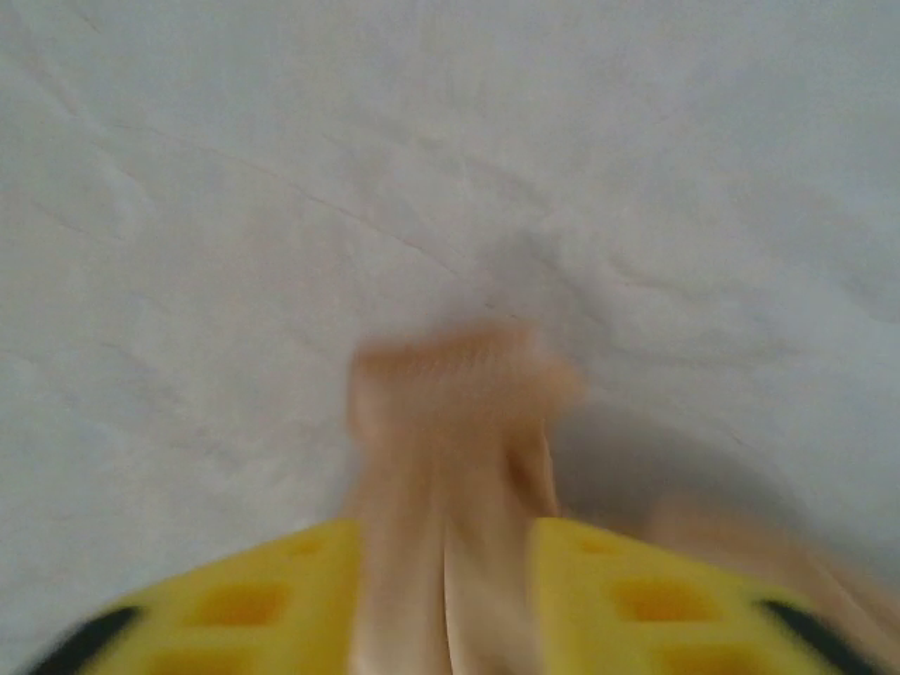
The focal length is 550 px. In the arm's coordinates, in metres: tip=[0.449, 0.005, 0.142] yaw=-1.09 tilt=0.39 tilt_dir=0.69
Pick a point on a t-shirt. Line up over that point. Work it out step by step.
T-shirt: at (450, 408)
Where the gripper would land: (469, 417)
Gap right in the image ≈ -0.007 m
Gap up in the image ≈ 0.004 m
Image right, in the arm's axes = (cos(yaw), sin(yaw)) = (cos(-1.09), sin(-1.09)) = (0.462, -0.887)
Image up, in the arm's axes = (-sin(yaw), cos(yaw)) = (0.887, 0.462)
Move = gap right × image right + gap up × image up = -0.007 × (0.462, -0.887) + 0.004 × (0.887, 0.462) = (0.000, 0.008) m
Goal = tip + move = (0.449, 0.005) + (0.000, 0.008) = (0.449, 0.013) m
Distance to move = √(0.000² + 0.008²) = 0.008 m
Lined up to begin with (within 0.02 m)? 0.008 < 0.02, so yes
